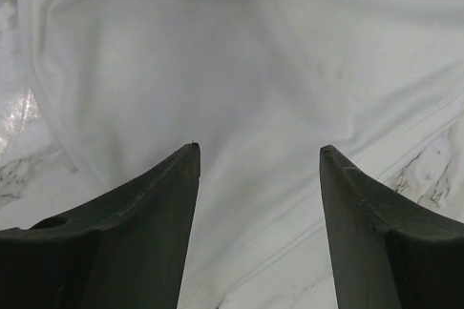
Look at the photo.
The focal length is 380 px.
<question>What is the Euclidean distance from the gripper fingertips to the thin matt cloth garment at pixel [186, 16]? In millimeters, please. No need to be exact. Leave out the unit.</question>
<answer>77</answer>
